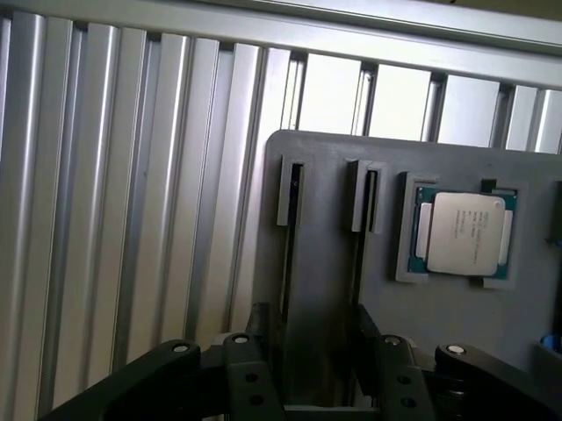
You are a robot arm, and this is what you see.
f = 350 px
### What width must the gripper clear to close on the CPU at column 464, row 231?
(1) 26 mm
(2) 52 mm
2

### How far is the CPU at column 464, row 231 from me, looking through this camera?
(1) 176 mm
(2) 118 mm
1

